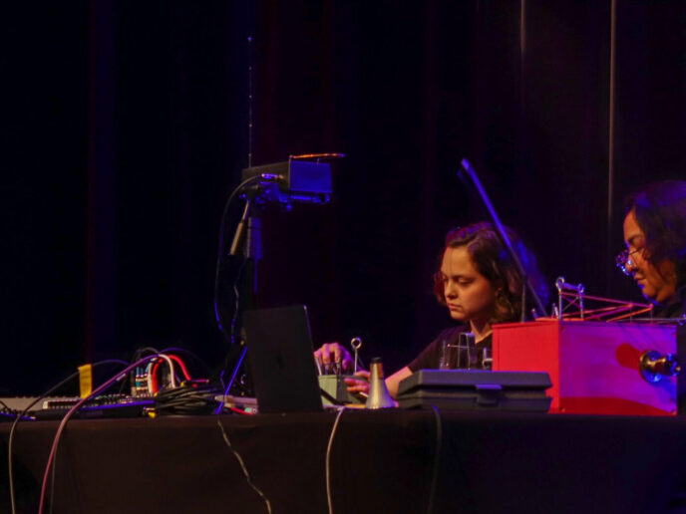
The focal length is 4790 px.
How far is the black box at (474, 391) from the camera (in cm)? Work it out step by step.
Edge pixels: (396, 395), (552, 399)
Physical size ≈ 32.2 cm
Apparent size = √((552 - 396)² + (399 - 395)²) = 156 px
Depth = focal length · physical size / apparent size = 4790 · 32.2 / 156 = 988.7 cm
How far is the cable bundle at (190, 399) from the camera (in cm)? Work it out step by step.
Edge pixels: (154, 402), (219, 402)
Physical size ≈ 13.6 cm
Apparent size = 219 - 154 = 65 px
Depth = focal length · physical size / apparent size = 4790 · 13.6 / 65 = 1002.2 cm
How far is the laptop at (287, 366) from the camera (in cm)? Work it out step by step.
Edge pixels: (272, 307), (289, 413)
Physical size ≈ 22.1 cm
Apparent size = √((289 - 272)² + (413 - 307)²) = 107 px
Depth = focal length · physical size / apparent size = 4790 · 22.1 / 107 = 989.3 cm
